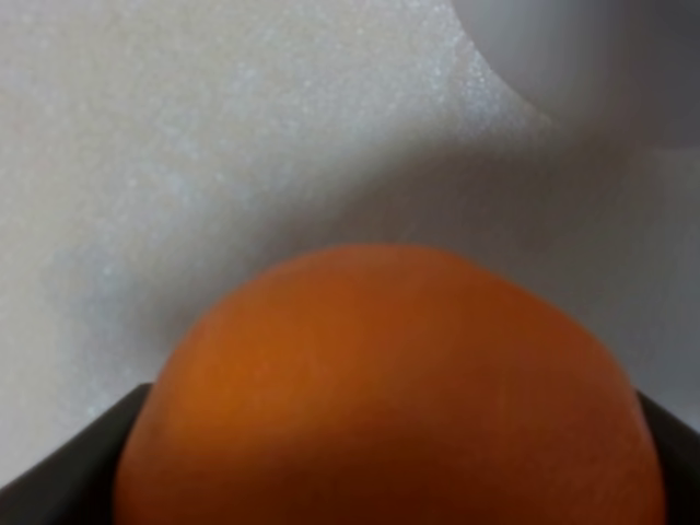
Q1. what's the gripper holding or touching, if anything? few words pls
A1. a rounded orange object, maybe a fruit

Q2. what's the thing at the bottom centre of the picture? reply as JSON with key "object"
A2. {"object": "rounded orange item, possibly a fruit"}

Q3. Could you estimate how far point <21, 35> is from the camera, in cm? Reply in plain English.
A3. Point <21, 35> sits about 13.6 cm away.

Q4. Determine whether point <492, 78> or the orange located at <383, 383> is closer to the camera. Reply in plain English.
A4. That's the orange located at <383, 383>.

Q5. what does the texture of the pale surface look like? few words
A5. fine, grainy speckle

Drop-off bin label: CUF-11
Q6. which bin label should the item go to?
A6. It should go to the bin labelled CUF-11.

